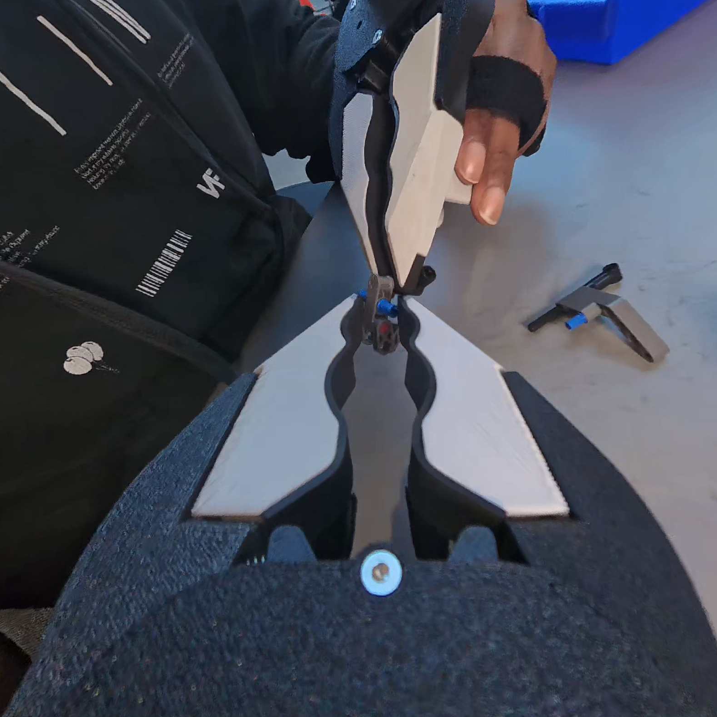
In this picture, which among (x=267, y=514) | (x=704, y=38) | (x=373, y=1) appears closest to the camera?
(x=267, y=514)

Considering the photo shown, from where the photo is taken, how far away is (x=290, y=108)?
0.323m

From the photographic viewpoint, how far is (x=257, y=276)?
0.899 feet

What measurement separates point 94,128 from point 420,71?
16.2 cm

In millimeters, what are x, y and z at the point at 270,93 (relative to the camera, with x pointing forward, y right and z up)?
(315, -76, 235)

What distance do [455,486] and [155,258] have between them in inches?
8.36

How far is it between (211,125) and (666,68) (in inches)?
13.20

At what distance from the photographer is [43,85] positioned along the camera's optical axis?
16.9 cm

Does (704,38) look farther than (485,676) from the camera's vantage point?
Yes

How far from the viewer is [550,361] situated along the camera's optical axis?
17.3 centimetres

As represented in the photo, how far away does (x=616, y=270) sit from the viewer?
17.1 centimetres

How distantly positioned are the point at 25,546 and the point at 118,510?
20.7 cm

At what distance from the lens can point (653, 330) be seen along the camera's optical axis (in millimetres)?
150

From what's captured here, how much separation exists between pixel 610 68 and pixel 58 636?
0.431m

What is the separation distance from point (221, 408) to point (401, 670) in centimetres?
6.1

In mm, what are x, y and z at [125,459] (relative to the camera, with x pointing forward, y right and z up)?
(221, -129, -55)

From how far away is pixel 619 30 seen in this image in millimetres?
249

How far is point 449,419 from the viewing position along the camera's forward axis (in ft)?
0.266

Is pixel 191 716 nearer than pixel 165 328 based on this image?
Yes

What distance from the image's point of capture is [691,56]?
0.241m

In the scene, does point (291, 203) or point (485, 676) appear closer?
point (485, 676)

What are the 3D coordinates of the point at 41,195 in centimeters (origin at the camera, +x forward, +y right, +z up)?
(17.3, -14.2, 7.5)

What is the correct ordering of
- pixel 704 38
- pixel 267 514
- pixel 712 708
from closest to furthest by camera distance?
pixel 712 708 → pixel 267 514 → pixel 704 38
